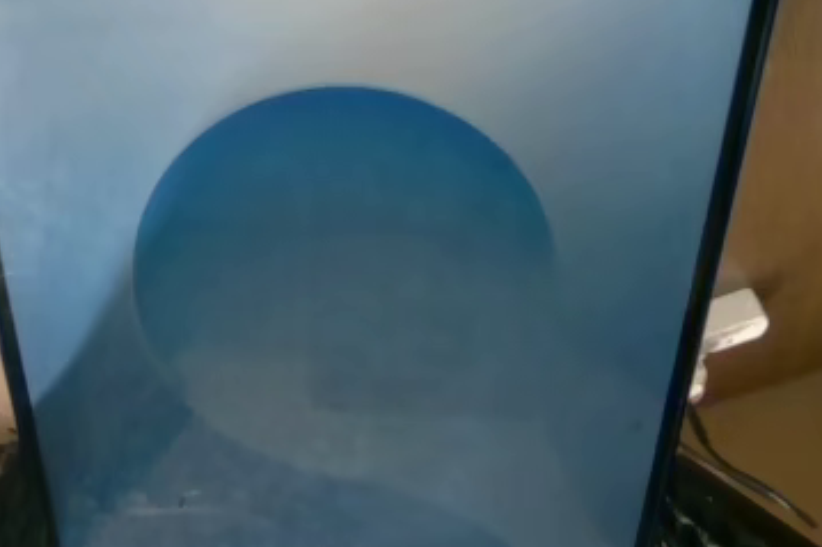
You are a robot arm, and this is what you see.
Relative to the gripper's fingertips, the phone at (349, 44) is positioned 0.0 cm to the left, 5.6 cm up and 0.3 cm forward.
